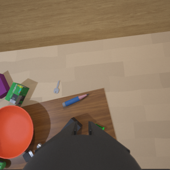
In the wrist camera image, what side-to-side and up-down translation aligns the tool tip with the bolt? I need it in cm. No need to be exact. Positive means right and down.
+6, +9

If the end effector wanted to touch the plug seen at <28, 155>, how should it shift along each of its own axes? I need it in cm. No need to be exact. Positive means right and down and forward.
-19, +19, +25

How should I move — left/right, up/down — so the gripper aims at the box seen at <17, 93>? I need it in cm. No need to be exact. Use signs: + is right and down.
-23, -2

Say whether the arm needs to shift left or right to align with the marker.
left

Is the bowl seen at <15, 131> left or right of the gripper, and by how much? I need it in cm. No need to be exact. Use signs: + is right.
-24

